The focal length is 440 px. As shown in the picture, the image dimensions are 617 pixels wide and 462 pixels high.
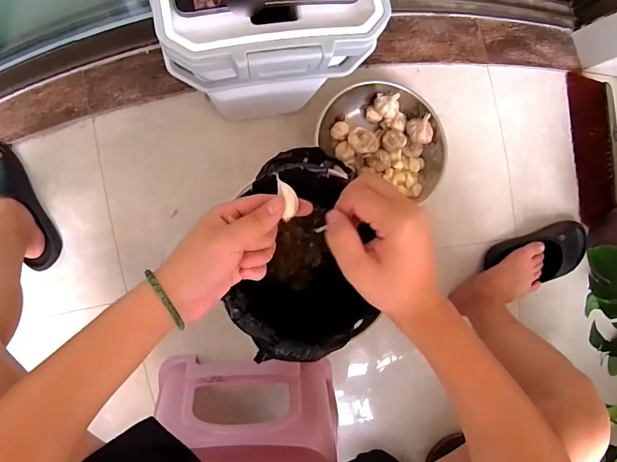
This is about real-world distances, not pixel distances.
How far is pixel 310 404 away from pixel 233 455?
0.543ft

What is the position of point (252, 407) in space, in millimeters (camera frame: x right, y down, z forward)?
(-104, 337, 780)

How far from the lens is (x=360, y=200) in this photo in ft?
1.123

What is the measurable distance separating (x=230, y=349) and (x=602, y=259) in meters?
0.725

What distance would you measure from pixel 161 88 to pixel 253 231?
533 mm

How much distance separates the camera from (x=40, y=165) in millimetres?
741

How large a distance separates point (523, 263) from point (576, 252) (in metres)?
0.162

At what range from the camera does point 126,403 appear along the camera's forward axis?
74.4 centimetres

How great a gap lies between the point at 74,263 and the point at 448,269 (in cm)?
73.1

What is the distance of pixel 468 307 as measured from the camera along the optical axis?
2.434 ft

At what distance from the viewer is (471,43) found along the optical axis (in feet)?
2.671

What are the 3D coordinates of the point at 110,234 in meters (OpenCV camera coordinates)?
(-0.368, -0.002, 0.757)

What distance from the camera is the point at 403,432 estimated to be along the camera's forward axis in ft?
3.061

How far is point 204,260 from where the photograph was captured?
33.1 cm

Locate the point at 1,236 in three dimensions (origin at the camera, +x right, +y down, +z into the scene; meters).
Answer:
(-0.486, -0.012, 0.573)

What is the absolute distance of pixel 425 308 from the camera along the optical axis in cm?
33.0

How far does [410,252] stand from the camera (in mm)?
326

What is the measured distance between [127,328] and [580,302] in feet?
3.283
